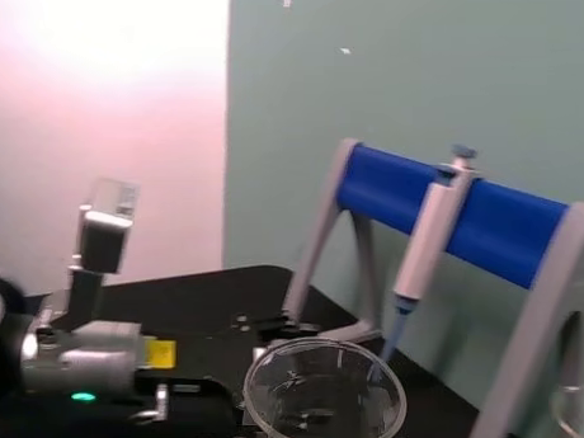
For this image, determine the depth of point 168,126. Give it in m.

Approx. 1.042 m

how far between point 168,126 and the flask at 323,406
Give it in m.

Approx. 0.944 m

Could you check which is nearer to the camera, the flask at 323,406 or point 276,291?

The flask at 323,406

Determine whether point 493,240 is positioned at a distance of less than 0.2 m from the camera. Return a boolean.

False

